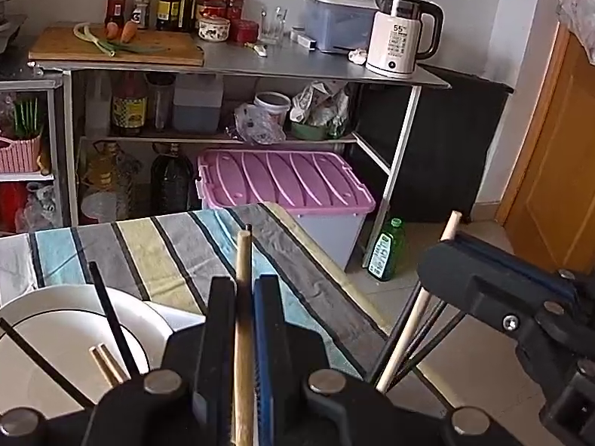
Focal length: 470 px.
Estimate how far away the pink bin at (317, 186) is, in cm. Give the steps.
Actual size ≈ 58.3 cm
Edge pixels: (203, 151), (363, 221)
Size in the image = √((363 − 203)² + (221 − 151)²) = 175 px
Distance from the camera = focal length × actual size / size in the image = 470 × 58.3 / 175 = 156.6 cm
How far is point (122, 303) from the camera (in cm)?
34.0
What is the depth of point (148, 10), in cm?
143.7
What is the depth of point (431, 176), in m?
1.848
